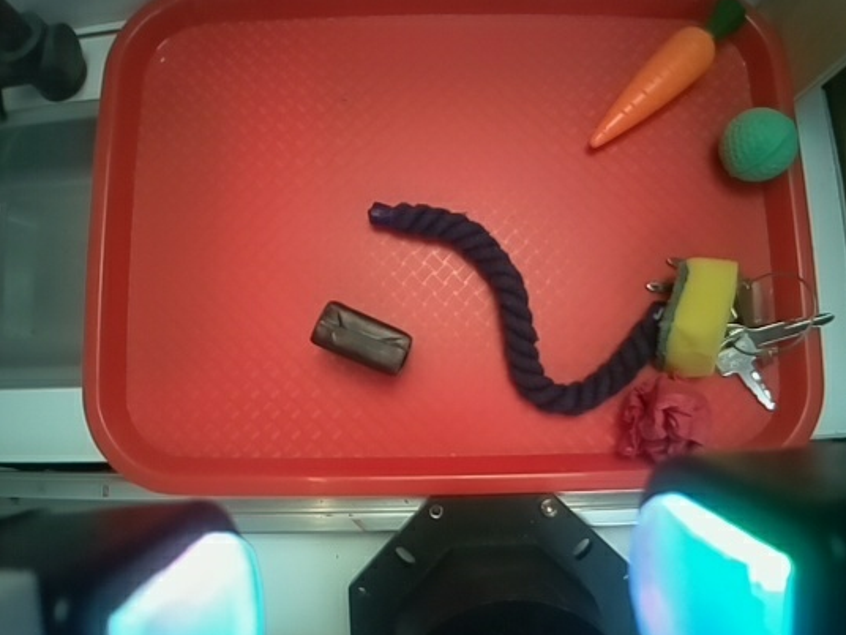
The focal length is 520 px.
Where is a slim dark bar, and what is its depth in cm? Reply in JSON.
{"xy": [362, 335], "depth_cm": 27.4}
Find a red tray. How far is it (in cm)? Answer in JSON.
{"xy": [289, 89], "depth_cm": 31.0}
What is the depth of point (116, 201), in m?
0.295
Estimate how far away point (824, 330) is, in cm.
30.5
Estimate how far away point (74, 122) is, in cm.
31.6
